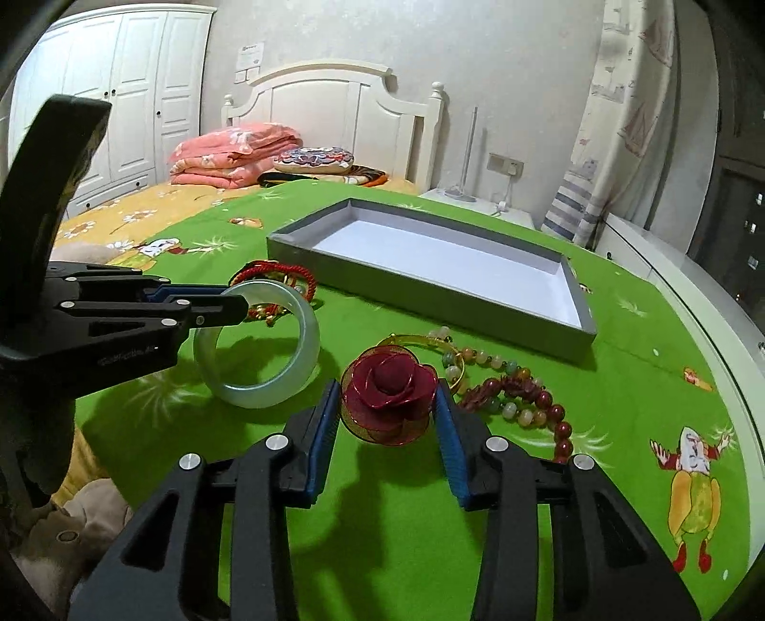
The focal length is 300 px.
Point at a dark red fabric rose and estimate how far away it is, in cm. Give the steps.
Pixel: (388, 391)
Opposite edges: (342, 384), (431, 404)
Size in the image = sqrt((431 - 342)**2 + (404 - 384)**2) = 91 px
Actual size ~ 3.6 cm
Depth = focal length * actual size / size in the image = 300 * 3.6 / 91 = 11.9 cm
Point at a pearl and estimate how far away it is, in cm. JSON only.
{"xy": [508, 410], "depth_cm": 15.8}
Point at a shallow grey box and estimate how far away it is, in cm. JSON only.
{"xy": [453, 273], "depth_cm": 29.5}
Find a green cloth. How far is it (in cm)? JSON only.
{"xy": [386, 546], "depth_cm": 9.9}
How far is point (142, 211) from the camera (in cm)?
92.8
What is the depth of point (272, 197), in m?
0.47
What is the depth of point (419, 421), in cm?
10.8
